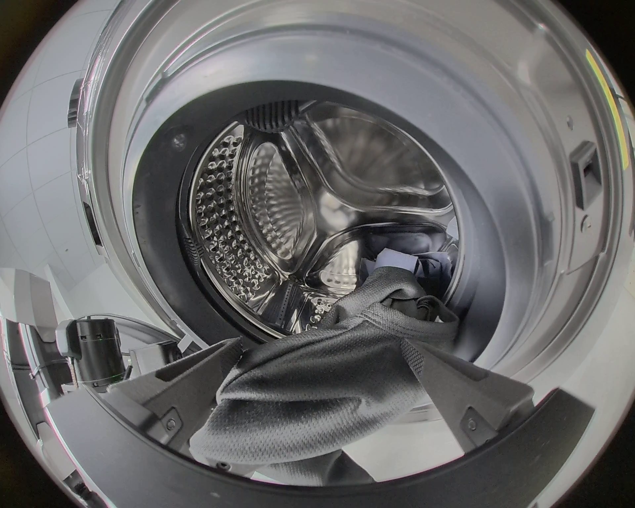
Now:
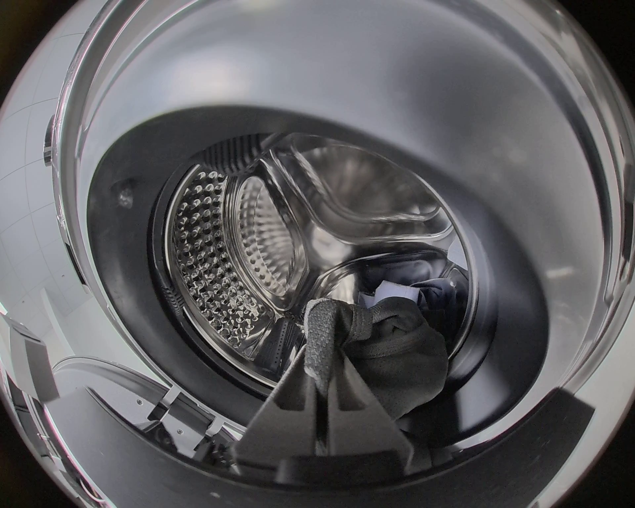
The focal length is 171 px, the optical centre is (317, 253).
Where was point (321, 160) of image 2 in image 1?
[333, 131]
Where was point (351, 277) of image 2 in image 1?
[355, 243]
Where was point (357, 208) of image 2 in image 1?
[365, 178]
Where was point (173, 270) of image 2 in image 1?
[193, 222]
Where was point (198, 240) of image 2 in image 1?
[211, 201]
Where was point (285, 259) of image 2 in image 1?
[293, 223]
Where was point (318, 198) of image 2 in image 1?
[329, 166]
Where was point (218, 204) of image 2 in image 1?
[231, 168]
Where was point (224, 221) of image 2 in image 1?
[236, 184]
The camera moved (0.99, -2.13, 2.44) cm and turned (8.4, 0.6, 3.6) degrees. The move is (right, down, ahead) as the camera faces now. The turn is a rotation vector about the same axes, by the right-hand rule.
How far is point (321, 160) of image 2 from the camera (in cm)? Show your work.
Match in image 1: (333, 131)
Lens distortion: too large to triangulate
Estimated depth ≈ 29.0 cm
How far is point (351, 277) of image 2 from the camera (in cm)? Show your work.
Match in image 1: (355, 243)
Lens distortion: small
Corrected for the turn = (355, 243) rotated by (-8.4, -0.6, -3.6) degrees = (353, 266)
Parallax in y = 266 − 277 = -11 px
Pixels from centre = 266 − 253 = 13 px
Depth = (focal length × move down − pixels from centre × move ahead) ÷ parallax = (171 × (-2.13) − 13 × 2.44) ÷ (-11) = (-364.23 − 31.72) ÷ (-11) = -395.95 ÷ (-11) = 36.0 cm
